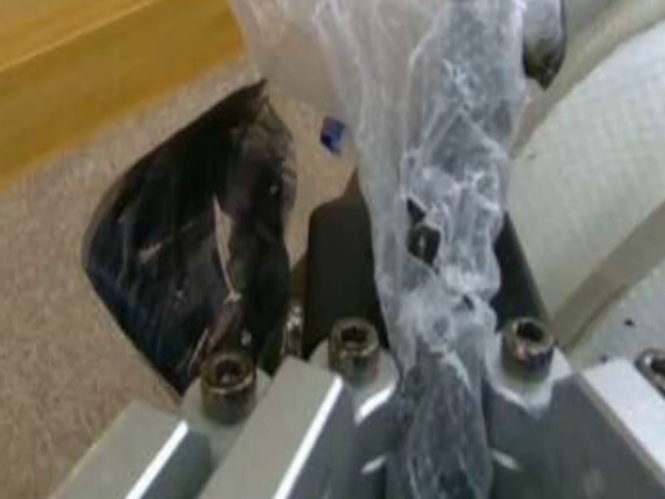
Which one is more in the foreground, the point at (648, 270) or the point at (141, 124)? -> point at (648, 270)
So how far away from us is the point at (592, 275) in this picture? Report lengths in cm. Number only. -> 14.8
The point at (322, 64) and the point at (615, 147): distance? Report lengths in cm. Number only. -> 7.9
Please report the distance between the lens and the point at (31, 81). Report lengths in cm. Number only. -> 47.0
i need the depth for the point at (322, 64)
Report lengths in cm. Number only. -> 10.7
